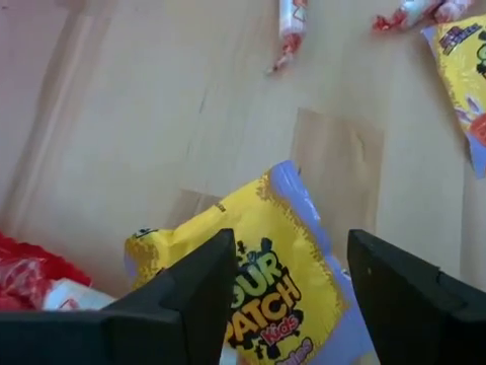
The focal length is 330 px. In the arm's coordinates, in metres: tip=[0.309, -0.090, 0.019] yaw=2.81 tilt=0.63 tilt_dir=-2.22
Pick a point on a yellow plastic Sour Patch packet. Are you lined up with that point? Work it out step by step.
Yellow plastic Sour Patch packet: at (270, 279)
Going straight down, the gripper lands at: (284, 245)
Error right in the picture ≈ -0.005 m
Error up in the picture ≈ -0.012 m
Picture right, in the arm's axes = (cos(yaw), sin(yaw)) = (cos(2.81), sin(2.81)) = (-0.946, 0.326)
Picture up, in the arm's axes = (-sin(yaw), cos(yaw)) = (-0.326, -0.946)
Move = error right × picture right + error up × picture up = -0.005 × (-0.946, 0.326) + (-0.012) × (-0.326, -0.946) = (0.009, 0.010) m
Goal = tip + move = (0.309, -0.090) + (0.009, 0.010) = (0.318, -0.080) m
Distance to move = √(0.009² + 0.010²) = 0.013 m
Lined up (within 0.02 m)? 0.013 < 0.02, so yes
